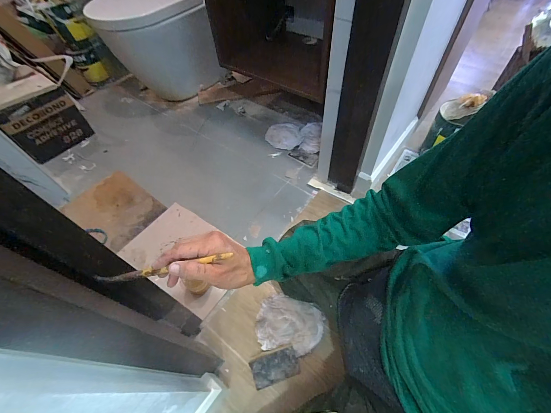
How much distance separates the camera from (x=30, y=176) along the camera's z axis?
94.3 cm

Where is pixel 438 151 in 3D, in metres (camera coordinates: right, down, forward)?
(0.201, -0.068, 0.319)

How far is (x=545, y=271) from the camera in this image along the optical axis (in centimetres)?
27.0

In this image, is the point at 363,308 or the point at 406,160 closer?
the point at 363,308

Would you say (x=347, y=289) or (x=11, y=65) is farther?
(x=11, y=65)

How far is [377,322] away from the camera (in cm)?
44.5

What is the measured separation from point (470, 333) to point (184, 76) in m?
1.480

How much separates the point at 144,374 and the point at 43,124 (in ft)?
3.999

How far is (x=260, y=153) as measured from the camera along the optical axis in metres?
1.154

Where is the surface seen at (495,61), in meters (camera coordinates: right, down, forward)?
(1.253, -0.829, 1.479)

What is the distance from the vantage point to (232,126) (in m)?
1.257

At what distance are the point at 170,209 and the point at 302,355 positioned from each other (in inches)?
26.55

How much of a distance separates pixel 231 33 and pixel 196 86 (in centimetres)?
57.4

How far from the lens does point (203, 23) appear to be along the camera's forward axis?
3.571 ft

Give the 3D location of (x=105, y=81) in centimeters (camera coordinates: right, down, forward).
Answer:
(-100.2, -74.0, 153.1)

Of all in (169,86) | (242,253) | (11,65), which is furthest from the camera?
(169,86)

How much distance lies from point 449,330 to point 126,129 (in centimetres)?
146.5

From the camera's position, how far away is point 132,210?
0.995 metres

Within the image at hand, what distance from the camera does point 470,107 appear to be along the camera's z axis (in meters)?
0.845

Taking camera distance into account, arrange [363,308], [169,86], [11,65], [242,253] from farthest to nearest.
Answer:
1. [169,86]
2. [11,65]
3. [363,308]
4. [242,253]

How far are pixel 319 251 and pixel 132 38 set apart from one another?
1206mm

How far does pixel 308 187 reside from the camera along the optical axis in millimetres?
1021
